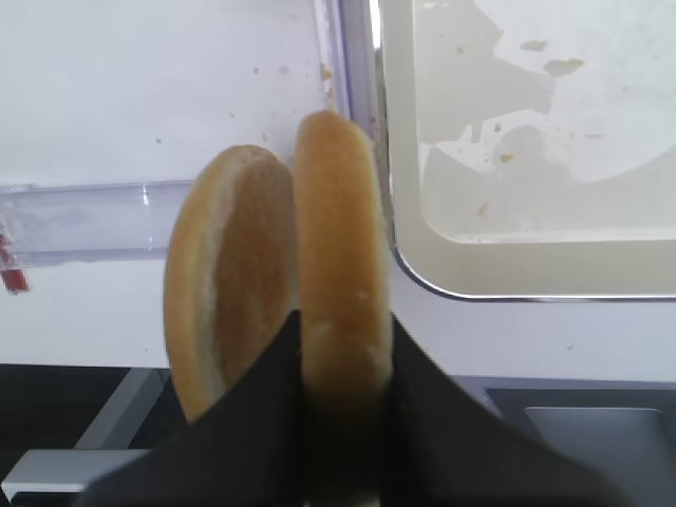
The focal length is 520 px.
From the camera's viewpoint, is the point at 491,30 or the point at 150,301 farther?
the point at 150,301

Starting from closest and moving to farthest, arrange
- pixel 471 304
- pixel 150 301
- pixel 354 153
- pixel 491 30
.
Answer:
pixel 354 153 → pixel 491 30 → pixel 471 304 → pixel 150 301

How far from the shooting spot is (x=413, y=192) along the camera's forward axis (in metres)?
0.194

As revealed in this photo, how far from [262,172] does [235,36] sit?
2.30 inches

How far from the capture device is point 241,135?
19.8 cm

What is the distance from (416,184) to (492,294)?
0.048 metres

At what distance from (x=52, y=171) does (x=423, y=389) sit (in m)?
0.197

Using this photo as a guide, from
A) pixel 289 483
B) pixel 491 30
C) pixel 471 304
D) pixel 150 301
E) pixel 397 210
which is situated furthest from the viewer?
pixel 150 301

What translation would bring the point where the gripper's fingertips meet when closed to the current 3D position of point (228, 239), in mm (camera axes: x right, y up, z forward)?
(-29, 25, 10)

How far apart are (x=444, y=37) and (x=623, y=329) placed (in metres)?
0.139

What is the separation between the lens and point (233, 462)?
0.199 ft

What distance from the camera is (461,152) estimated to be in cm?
18.6

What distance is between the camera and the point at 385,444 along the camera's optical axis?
8.7 centimetres

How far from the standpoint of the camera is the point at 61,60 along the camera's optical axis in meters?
0.195

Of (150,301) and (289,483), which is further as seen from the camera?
(150,301)

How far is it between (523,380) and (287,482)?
7.86 inches

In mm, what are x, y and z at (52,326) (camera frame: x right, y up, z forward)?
(-143, -49, 261)

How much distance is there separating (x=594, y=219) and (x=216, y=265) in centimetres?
14.0

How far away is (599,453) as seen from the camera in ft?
1.345

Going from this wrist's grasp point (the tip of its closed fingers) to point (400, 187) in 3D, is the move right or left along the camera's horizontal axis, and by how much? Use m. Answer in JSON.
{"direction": "right", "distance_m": 0.022}

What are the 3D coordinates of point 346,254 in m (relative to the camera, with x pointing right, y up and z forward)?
(0.001, -0.004, 0.086)

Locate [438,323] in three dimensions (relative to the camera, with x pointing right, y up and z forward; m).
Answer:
(0.044, -0.041, 0.226)

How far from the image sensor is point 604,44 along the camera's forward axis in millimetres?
163

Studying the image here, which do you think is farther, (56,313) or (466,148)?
(56,313)

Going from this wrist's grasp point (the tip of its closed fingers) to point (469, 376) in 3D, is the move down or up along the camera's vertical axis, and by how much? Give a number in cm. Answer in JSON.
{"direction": "down", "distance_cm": 3.9}

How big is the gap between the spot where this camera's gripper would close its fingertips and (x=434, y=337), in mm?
118

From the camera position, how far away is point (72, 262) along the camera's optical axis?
0.786 ft
